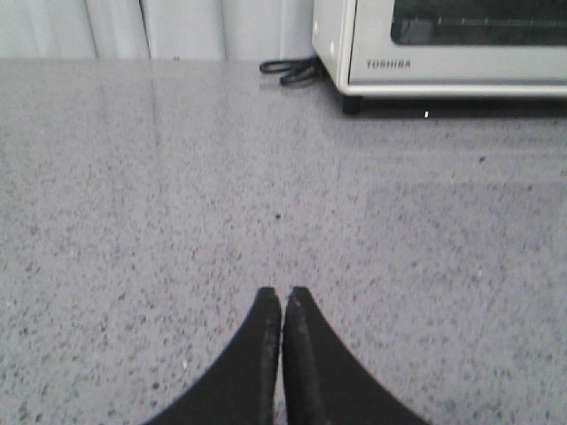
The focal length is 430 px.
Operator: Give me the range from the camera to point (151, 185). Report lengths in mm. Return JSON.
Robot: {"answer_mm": 306}
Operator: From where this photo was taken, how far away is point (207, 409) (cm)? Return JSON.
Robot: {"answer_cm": 6.2}
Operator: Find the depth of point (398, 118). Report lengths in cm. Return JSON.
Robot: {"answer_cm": 43.1}
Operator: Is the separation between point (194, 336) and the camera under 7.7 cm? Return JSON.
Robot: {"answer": false}
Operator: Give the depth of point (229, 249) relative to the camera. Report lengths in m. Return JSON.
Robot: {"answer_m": 0.243}
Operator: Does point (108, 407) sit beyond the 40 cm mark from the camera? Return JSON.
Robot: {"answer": false}
